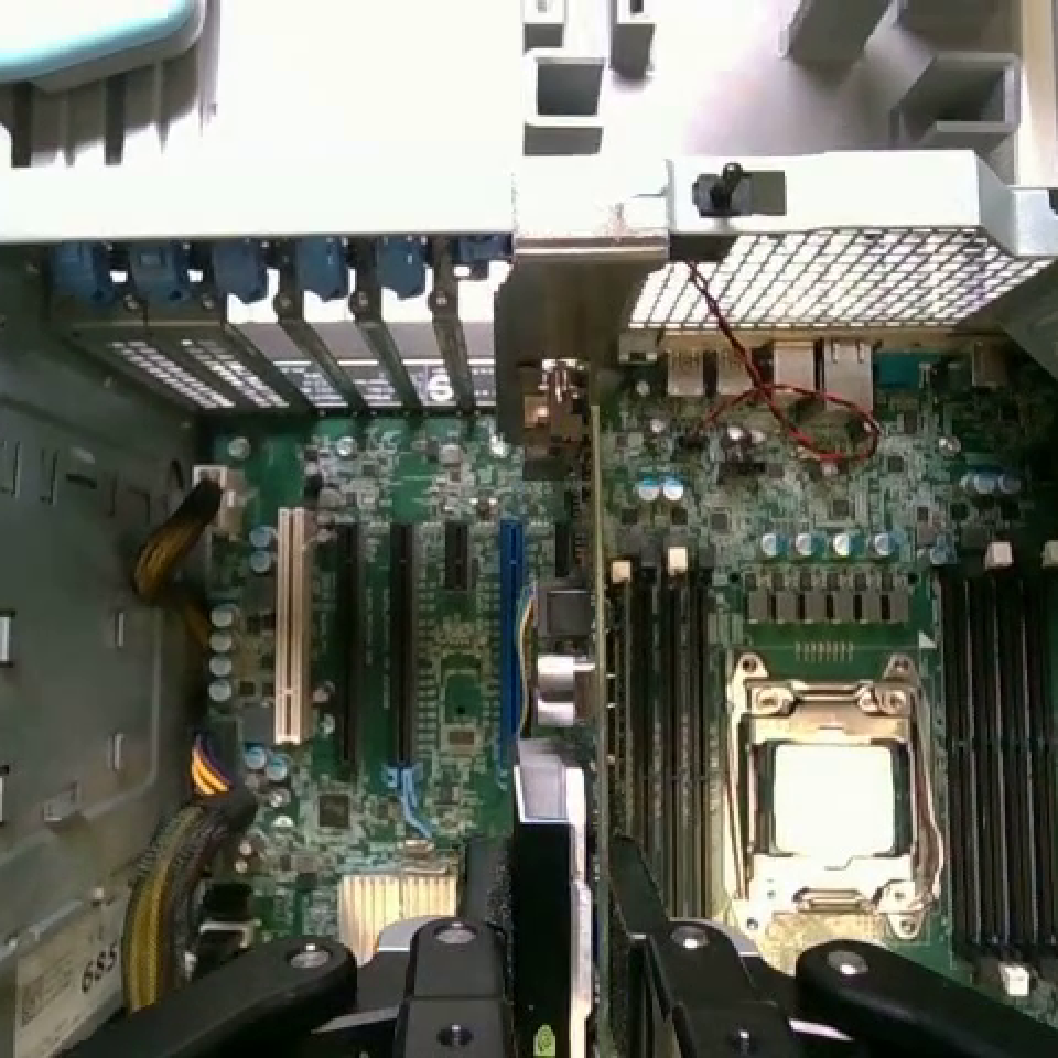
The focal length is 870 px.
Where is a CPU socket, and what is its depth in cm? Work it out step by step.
Location: (829, 805)
Edge pixels: (831, 912), (834, 681)
Size in pixels = √((834 - 831)² + (912 - 681)²) = 231 px
Real size ≈ 8.4 cm
Distance from the camera = focal length × real size / size in pixels = 870 × 8.4 / 231 = 31.6 cm
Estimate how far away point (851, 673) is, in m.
0.322
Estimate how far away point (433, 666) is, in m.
0.328
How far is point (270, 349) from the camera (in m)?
0.257
